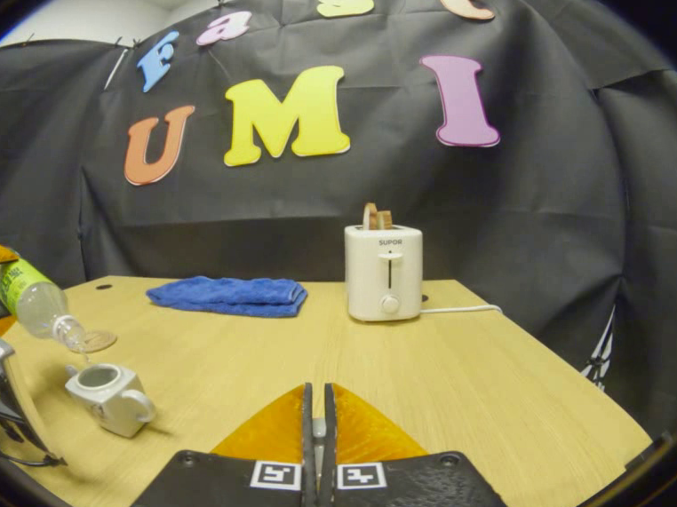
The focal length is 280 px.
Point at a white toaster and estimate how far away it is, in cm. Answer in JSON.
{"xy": [381, 249], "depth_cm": 42.6}
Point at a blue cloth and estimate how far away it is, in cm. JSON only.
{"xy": [267, 298], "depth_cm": 52.8}
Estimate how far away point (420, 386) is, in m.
0.257
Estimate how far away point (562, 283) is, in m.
0.520
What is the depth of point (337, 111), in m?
0.616
